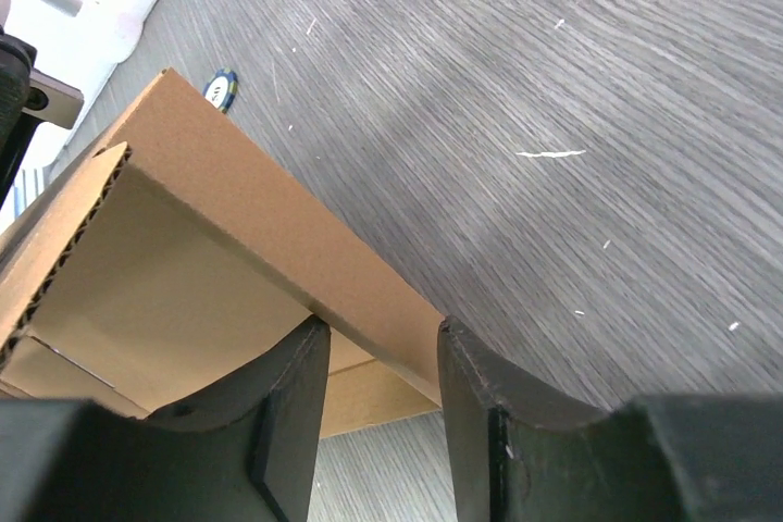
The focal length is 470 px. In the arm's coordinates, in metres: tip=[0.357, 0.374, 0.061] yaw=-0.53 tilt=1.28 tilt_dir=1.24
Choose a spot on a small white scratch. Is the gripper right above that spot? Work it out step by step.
Small white scratch: at (570, 152)
Spot straight below the gripper: (380, 323)
Error right in the picture ≈ 0.058 m
Error up in the picture ≈ 0.064 m
Picture right, in the arm's axes = (cos(yaw), sin(yaw)) = (cos(-0.53), sin(-0.53)) = (0.863, -0.506)
Picture up, in the arm's axes = (-sin(yaw), cos(yaw)) = (0.506, 0.863)
Move = error right × picture right + error up × picture up = 0.058 × (0.863, -0.506) + 0.064 × (0.506, 0.863) = (0.082, 0.026) m
Target = tip + move = (0.357, 0.374) + (0.082, 0.026) = (0.439, 0.400) m
Distance to move = √(0.082² + 0.026²) = 0.086 m
Lined up (within 0.02 m)? 0.086 ≥ 0.02, so no
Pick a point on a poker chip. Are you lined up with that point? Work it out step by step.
Poker chip: at (221, 87)
Spot straight below the gripper: (380, 323)
Error right in the picture ≈ -0.164 m
Error up in the picture ≈ 0.198 m
Picture right, in the arm's axes = (cos(yaw), sin(yaw)) = (cos(-0.53), sin(-0.53)) = (0.863, -0.506)
Picture up, in the arm's axes = (-sin(yaw), cos(yaw)) = (0.506, 0.863)
Move = error right × picture right + error up × picture up = -0.164 × (0.863, -0.506) + 0.198 × (0.506, 0.863) = (-0.041, 0.254) m
Target = tip + move = (0.357, 0.374) + (-0.041, 0.254) = (0.316, 0.628) m
Distance to move = √((-0.041)² + 0.254²) = 0.257 m
Lined up (within 0.02 m)? 0.257 ≥ 0.02, so no
